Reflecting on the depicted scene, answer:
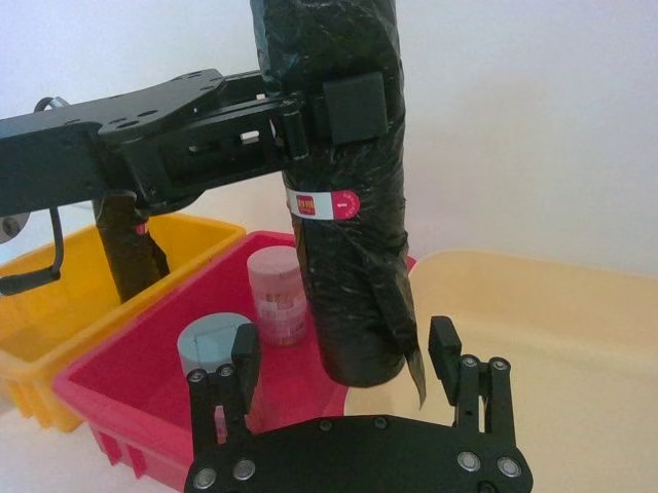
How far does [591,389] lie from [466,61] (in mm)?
304

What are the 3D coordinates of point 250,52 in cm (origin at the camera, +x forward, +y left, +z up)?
(45.4, 9.1, 21.9)

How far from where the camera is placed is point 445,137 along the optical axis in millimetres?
412

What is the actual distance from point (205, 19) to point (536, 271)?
441mm

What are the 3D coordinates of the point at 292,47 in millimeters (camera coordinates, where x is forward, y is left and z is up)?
(118, 11, 59)

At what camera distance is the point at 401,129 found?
13.6cm

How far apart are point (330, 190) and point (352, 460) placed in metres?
0.082

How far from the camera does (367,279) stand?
15.3 cm

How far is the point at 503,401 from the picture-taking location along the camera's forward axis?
136 millimetres

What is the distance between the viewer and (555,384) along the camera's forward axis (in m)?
0.326

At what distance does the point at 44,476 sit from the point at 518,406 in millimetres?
341

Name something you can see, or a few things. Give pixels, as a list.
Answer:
- red-and-white label band (321, 202)

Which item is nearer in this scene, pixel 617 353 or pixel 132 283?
pixel 617 353

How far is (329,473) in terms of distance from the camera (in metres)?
0.098

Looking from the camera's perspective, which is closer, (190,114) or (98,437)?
(190,114)

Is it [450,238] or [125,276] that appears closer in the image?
[125,276]

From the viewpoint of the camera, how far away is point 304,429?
0.111 metres

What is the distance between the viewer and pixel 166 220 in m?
0.482
